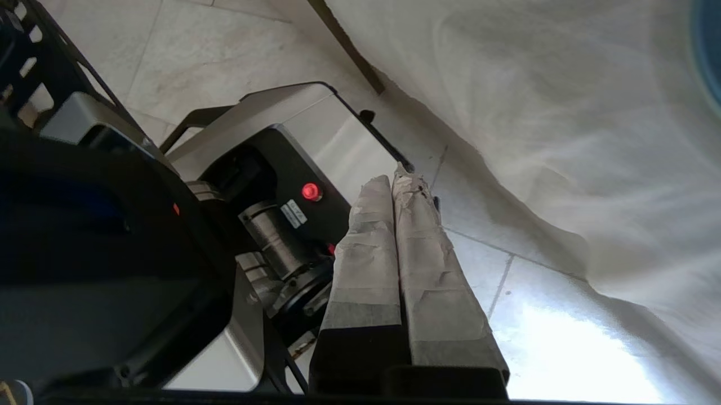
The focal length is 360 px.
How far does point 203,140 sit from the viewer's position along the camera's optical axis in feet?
1.946

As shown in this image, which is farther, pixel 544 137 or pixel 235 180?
pixel 235 180

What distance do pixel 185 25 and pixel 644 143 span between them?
1.072m

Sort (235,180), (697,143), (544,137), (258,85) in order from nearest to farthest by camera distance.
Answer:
(697,143), (544,137), (235,180), (258,85)

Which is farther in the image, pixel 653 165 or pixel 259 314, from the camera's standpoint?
pixel 259 314

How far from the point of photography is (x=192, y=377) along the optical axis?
300 mm

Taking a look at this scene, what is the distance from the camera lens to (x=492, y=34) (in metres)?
0.237

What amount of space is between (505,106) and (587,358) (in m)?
0.563

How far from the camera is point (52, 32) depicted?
0.415 meters

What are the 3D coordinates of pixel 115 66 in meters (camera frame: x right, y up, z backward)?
(-0.692, 0.389, -0.992)

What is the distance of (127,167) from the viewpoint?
1.090 feet

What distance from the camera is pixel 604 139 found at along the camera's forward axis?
208 millimetres

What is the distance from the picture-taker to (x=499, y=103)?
24.3 centimetres

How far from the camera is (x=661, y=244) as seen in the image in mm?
211

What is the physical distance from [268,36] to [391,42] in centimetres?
70.2

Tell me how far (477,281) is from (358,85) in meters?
0.484

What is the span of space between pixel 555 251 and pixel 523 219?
0.079 metres

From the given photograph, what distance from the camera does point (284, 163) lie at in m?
0.541

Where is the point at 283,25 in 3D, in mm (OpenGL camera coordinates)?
(-194, 436, -869)

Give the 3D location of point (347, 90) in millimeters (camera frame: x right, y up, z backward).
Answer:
(-36, 257, -809)

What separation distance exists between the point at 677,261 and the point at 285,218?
1.528 feet

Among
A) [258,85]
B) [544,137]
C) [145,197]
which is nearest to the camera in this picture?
[544,137]

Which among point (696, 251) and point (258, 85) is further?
point (258, 85)
